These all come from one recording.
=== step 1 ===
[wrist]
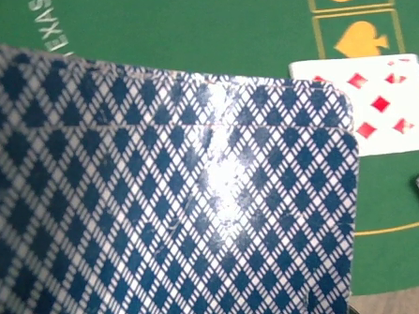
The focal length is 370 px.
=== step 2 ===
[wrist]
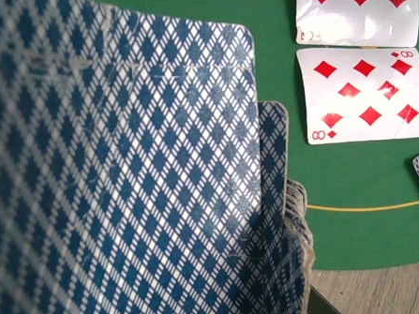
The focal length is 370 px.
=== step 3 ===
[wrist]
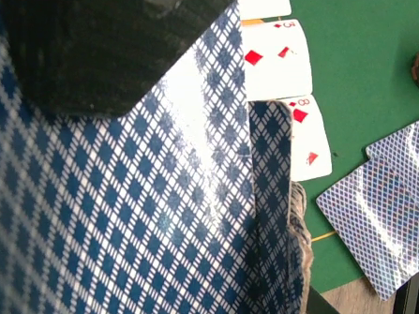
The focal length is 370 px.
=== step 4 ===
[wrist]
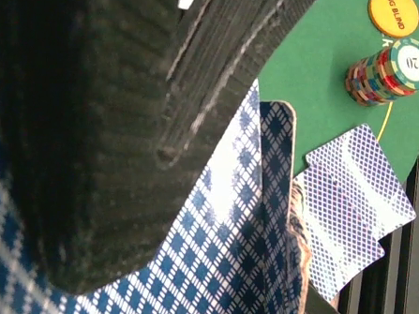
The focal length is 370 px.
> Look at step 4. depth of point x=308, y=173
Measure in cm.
27.5cm
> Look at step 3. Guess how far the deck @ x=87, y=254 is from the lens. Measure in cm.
5.2cm
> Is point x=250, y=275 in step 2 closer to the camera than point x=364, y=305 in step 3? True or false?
true
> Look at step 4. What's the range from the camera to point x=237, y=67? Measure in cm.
4.6cm
